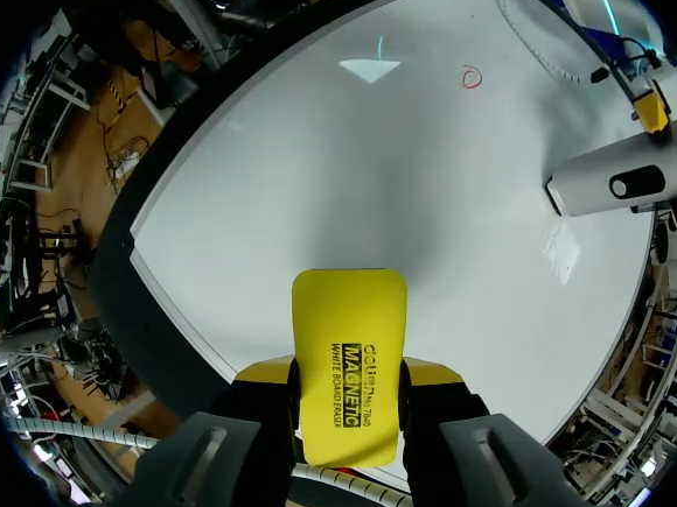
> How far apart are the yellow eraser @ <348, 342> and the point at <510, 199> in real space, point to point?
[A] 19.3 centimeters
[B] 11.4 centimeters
[A] 19.3 centimeters
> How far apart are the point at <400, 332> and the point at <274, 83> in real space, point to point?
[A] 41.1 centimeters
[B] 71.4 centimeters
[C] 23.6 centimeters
[C] 23.6 centimeters
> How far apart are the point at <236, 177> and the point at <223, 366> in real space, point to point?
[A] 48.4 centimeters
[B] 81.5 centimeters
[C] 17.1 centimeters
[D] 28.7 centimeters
[C] 17.1 centimeters
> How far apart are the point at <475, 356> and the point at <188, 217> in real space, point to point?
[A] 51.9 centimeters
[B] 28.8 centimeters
[B] 28.8 centimeters
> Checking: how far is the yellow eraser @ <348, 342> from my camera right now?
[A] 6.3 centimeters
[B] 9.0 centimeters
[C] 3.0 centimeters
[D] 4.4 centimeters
[B] 9.0 centimeters
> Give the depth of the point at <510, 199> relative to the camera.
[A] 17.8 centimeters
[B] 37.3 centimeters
[A] 17.8 centimeters
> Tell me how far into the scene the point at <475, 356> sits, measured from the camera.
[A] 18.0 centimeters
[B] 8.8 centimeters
[A] 18.0 centimeters
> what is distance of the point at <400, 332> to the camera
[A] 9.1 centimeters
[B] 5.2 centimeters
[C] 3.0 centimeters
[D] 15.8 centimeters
[A] 9.1 centimeters
